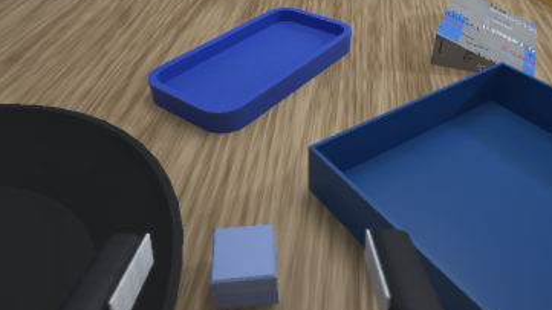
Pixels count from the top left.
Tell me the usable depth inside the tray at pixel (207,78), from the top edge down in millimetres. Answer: 11
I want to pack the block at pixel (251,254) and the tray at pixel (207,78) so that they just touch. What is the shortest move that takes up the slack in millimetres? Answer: 97
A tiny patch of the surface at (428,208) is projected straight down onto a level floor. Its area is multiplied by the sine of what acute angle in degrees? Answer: 90
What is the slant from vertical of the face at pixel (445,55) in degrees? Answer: 0
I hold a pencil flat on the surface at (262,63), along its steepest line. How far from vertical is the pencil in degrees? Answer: 90
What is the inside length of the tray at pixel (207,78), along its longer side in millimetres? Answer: 149
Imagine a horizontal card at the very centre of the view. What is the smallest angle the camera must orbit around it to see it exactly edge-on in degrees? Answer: 41
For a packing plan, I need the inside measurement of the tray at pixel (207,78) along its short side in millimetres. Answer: 72
